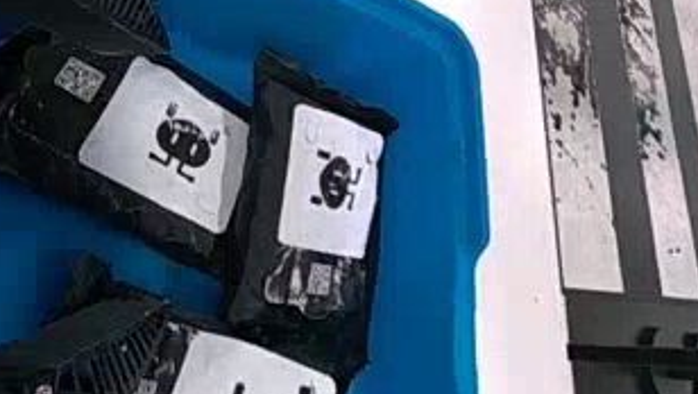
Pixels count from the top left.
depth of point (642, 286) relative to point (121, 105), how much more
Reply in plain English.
About 72.0 inches.

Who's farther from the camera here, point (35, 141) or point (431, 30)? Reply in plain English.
I think point (431, 30).

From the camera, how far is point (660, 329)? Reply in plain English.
I'd say 80.2 inches.

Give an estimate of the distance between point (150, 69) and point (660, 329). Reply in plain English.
Close to 92.8 inches.

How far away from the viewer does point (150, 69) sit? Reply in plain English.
About 7.9 inches from the camera.

